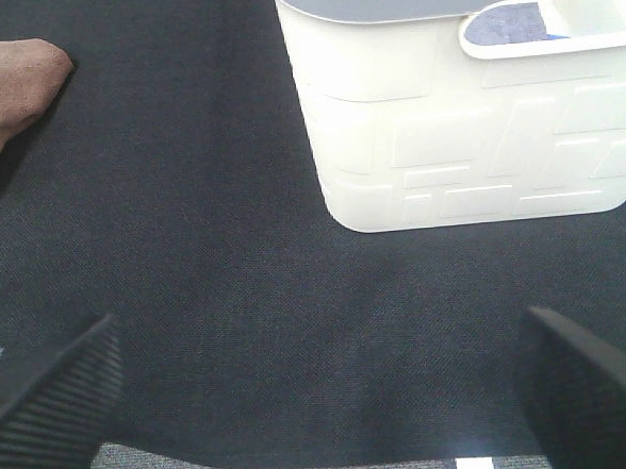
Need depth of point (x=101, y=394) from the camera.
About 0.099 m.
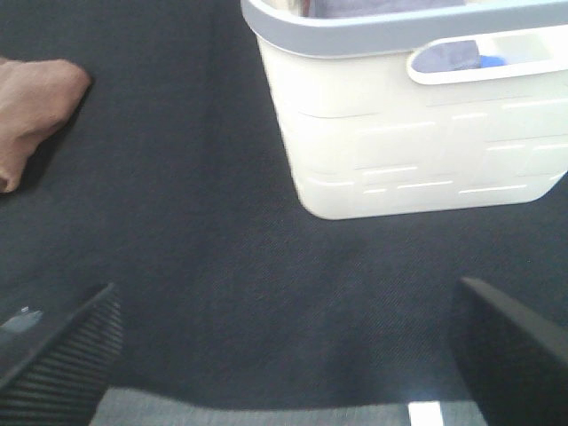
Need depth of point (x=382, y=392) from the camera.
About 0.309 m.
